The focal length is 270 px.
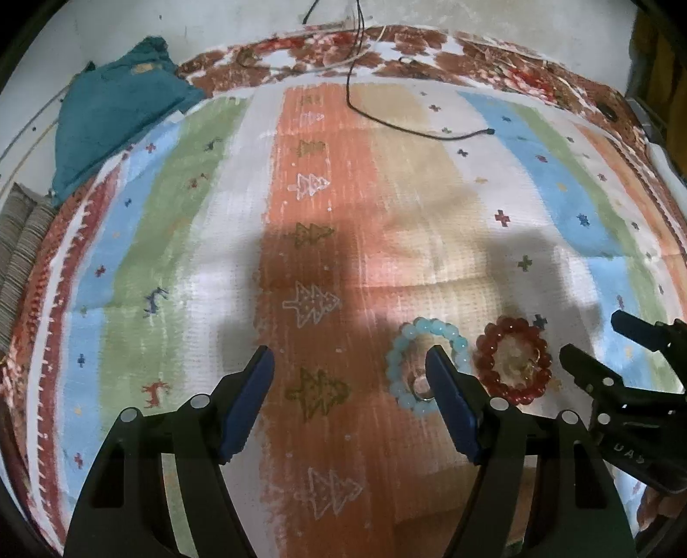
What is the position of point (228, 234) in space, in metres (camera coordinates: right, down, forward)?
(-0.105, -0.040, 0.225)

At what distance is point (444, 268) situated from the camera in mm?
207

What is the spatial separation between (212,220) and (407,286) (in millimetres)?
192

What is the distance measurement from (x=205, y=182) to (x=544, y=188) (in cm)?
41.3

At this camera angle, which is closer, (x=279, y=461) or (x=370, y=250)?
(x=279, y=461)

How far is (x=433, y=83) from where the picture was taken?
0.395m

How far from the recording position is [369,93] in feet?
1.167

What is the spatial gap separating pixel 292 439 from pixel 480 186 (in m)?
0.292

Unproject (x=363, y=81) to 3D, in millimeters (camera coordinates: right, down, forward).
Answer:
(34, -357, 385)

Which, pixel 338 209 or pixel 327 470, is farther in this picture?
pixel 338 209

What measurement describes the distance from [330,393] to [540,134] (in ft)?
1.689

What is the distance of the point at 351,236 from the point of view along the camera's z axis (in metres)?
0.222

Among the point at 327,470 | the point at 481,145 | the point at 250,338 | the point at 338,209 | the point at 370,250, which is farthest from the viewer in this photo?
the point at 481,145

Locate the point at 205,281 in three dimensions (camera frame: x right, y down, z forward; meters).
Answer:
(-0.114, 0.001, 0.201)

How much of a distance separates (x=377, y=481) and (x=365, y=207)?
0.222 metres

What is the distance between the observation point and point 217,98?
14.57 inches

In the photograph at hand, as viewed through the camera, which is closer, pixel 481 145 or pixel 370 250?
pixel 370 250

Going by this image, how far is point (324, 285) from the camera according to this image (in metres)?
0.203

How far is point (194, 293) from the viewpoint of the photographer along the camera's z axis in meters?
0.196

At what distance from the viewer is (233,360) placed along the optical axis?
0.173 meters

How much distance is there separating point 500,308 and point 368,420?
0.443ft

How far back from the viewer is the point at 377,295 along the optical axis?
199 mm

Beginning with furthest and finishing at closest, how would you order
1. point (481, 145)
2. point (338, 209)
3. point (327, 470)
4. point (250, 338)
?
point (481, 145) > point (338, 209) > point (250, 338) > point (327, 470)
